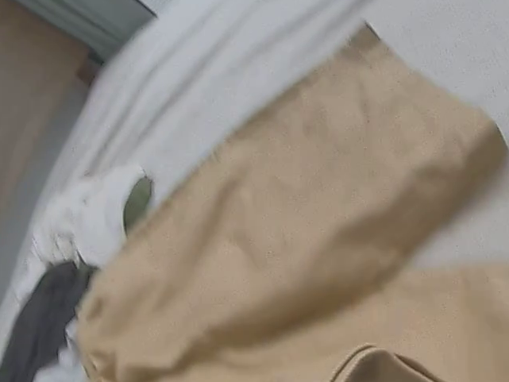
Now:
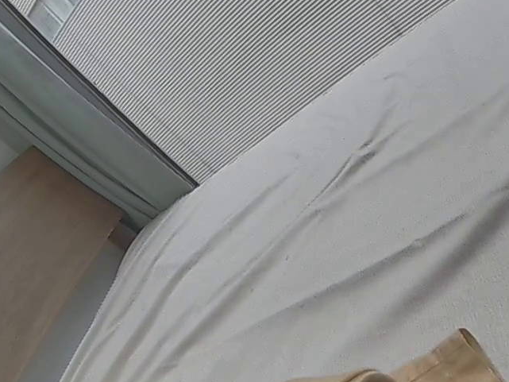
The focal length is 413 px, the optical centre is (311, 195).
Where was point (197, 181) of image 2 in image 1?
[155, 12]
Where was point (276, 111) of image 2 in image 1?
out of view
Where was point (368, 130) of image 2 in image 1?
out of view
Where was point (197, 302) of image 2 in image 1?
[167, 85]
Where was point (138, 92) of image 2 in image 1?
out of view
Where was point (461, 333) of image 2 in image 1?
[364, 29]
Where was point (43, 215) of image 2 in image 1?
[14, 53]
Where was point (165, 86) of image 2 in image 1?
out of view
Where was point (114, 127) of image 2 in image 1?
out of view
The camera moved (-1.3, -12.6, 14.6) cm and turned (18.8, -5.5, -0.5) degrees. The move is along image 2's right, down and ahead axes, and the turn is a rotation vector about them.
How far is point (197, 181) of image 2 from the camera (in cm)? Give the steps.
Same point in image 1: (155, 12)
Lens distortion: too large to triangulate
Depth ≈ 134.3 cm
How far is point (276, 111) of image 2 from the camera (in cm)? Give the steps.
Same point in image 1: out of view, so can't triangulate
Depth ≈ 119.0 cm
